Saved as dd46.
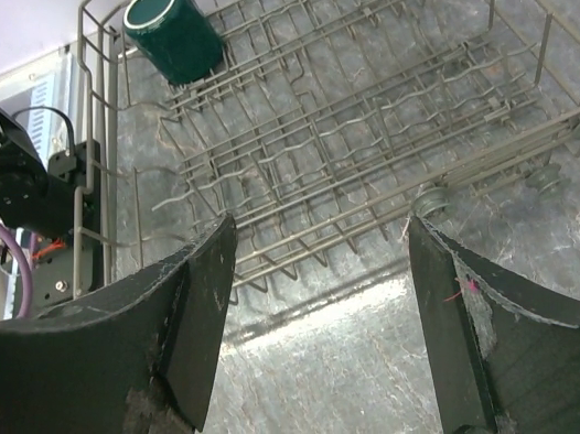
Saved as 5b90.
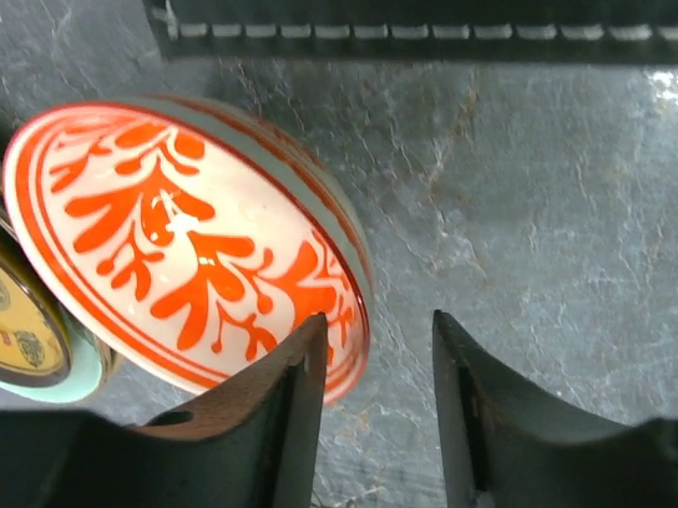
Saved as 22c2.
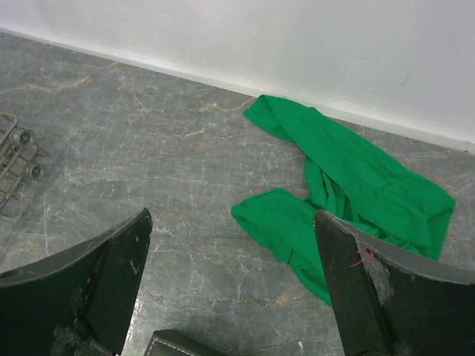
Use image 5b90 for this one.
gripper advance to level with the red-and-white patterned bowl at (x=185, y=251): 4.0 cm.
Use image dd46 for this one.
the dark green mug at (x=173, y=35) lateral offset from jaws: 17.0 cm left.
